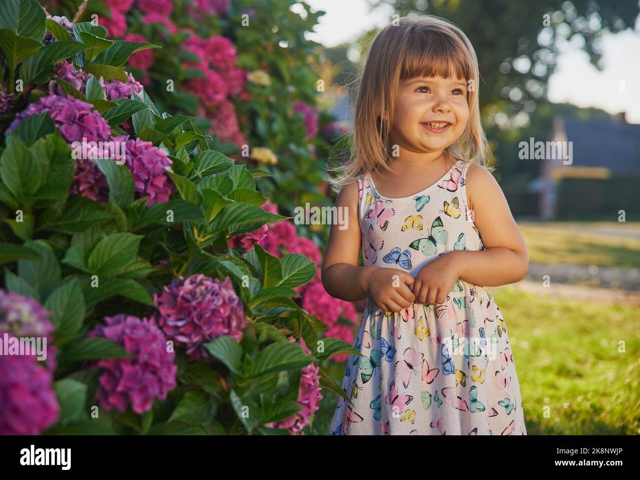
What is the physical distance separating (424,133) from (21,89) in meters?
1.18

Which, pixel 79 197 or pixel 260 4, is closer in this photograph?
pixel 79 197

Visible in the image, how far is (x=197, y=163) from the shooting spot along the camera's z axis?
160 centimetres

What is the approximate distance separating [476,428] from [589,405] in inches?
80.2

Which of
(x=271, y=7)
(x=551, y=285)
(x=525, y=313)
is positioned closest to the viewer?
(x=271, y=7)

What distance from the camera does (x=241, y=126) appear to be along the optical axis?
4.15 metres

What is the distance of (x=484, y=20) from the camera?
624 inches

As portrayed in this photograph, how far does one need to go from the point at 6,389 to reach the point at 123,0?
2841 millimetres

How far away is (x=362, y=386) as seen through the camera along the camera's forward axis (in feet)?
6.47

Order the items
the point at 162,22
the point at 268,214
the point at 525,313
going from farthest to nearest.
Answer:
the point at 525,313
the point at 162,22
the point at 268,214

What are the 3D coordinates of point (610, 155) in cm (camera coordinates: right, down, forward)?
(1709, -498, 3731)

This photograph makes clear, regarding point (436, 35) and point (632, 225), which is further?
point (632, 225)

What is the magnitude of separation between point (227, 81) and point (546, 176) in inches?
1515

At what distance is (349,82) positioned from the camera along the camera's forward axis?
275 centimetres

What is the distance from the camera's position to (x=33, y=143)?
128 centimetres

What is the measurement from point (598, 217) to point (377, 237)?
27.6 m

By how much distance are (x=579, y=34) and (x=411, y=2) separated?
16.5 feet

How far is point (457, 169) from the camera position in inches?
82.3

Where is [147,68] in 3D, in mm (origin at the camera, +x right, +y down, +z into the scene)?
(-960, -953, 3527)

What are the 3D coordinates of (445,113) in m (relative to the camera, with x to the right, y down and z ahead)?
(0.40, -0.40, 2.02)

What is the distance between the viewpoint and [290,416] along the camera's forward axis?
133cm

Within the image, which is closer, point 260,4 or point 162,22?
point 162,22

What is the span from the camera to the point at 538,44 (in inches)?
658
